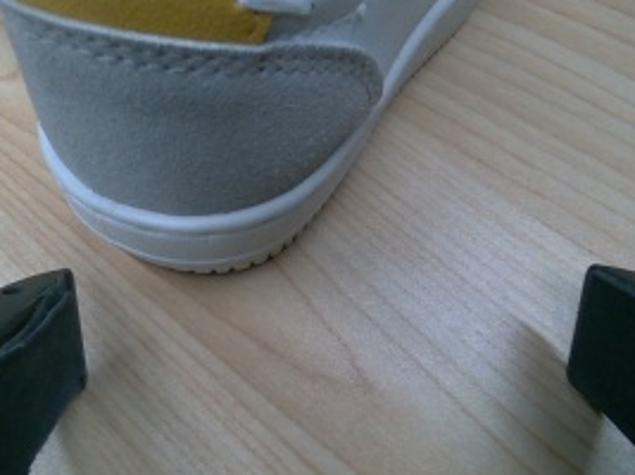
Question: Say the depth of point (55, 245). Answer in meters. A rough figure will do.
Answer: Somewhere near 0.11 m.

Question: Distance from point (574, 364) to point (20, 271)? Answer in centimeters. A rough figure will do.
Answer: That's roughly 11 cm.

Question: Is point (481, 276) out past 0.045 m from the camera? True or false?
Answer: true

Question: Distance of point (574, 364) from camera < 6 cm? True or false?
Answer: false

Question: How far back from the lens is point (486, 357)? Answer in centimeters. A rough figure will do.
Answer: It's about 10 cm away.

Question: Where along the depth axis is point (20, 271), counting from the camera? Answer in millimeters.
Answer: Somewhere near 103 mm.

